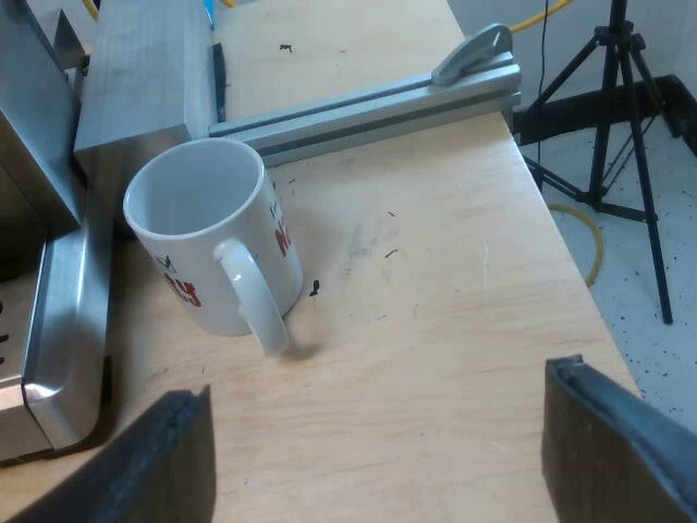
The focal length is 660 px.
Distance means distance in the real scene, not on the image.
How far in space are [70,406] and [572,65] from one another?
1.131 metres

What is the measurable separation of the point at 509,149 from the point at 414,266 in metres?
0.129

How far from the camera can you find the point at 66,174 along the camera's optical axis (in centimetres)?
43.2

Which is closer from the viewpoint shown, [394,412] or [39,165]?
[394,412]

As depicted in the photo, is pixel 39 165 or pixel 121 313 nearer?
pixel 39 165

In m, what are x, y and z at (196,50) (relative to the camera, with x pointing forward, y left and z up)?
(0.560, 0.135, 0.186)

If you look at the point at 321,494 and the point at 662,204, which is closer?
the point at 321,494

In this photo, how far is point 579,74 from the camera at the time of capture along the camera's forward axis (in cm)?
152.3

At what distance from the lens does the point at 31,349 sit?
369 mm

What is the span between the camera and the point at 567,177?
1548 millimetres

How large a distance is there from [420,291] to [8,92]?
271 millimetres

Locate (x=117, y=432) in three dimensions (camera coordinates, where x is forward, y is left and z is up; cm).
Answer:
(39.2, 14.1, -9.3)

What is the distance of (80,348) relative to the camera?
378mm

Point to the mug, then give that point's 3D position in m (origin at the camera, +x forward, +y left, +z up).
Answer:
(207, 234), at (0.351, 0.080, 0.020)

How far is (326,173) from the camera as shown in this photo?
511mm

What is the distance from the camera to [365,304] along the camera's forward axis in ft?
1.381

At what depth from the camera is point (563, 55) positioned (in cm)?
142.8

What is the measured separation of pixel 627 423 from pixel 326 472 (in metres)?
0.283
